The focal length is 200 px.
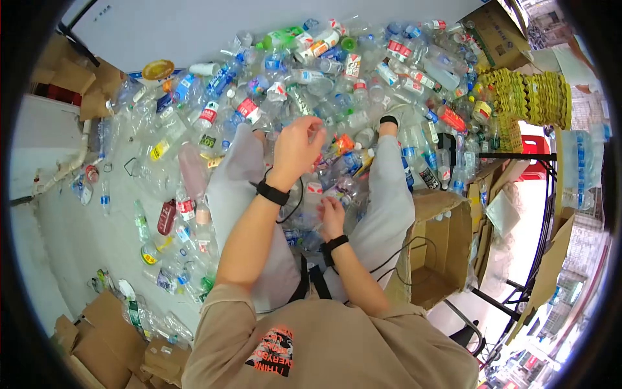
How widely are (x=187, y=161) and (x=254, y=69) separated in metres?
0.478

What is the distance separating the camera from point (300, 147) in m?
0.352

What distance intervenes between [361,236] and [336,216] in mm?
104

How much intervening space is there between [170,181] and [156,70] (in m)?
0.527

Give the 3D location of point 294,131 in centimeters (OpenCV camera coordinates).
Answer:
(-3.5, -9.8, 34.2)

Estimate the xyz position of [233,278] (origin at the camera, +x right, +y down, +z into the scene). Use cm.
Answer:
(-14.6, 16.6, 31.5)

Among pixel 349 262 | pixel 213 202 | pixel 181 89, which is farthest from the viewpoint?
pixel 181 89

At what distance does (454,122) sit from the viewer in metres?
0.867

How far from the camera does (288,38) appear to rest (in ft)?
2.026

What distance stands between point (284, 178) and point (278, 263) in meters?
0.212

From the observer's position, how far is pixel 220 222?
0.362 metres

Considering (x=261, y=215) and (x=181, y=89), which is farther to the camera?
(x=181, y=89)

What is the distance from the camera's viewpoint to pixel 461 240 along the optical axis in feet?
2.360

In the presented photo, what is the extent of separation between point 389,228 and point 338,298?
9.90 inches

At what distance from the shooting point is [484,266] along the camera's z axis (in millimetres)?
963

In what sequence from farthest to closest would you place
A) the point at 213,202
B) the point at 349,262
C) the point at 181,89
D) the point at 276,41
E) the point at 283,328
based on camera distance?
the point at 181,89
the point at 276,41
the point at 349,262
the point at 213,202
the point at 283,328

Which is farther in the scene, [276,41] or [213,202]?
[276,41]

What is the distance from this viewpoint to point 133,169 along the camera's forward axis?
0.665 meters

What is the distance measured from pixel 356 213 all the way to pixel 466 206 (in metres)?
0.519

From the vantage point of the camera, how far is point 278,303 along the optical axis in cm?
41.7

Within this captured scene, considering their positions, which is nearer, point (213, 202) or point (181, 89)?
point (213, 202)

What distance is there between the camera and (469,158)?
896mm

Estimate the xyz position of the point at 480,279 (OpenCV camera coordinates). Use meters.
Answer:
(1.283, 0.704, 1.004)
